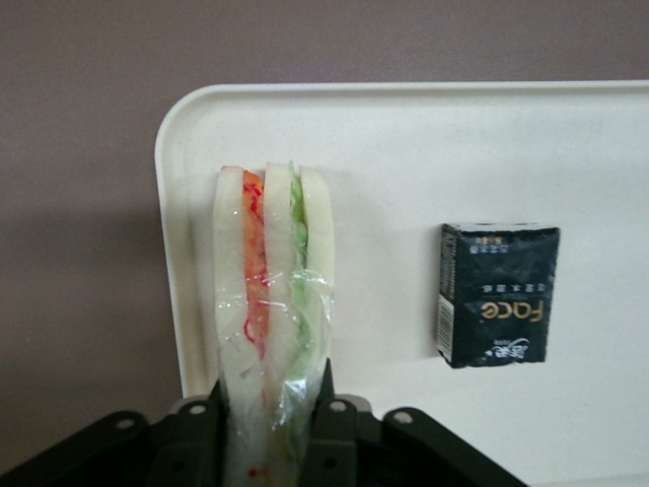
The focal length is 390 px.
What's the z-distance of the wrapped sandwich from the camera?
Answer:
Depth: 0.139 m.
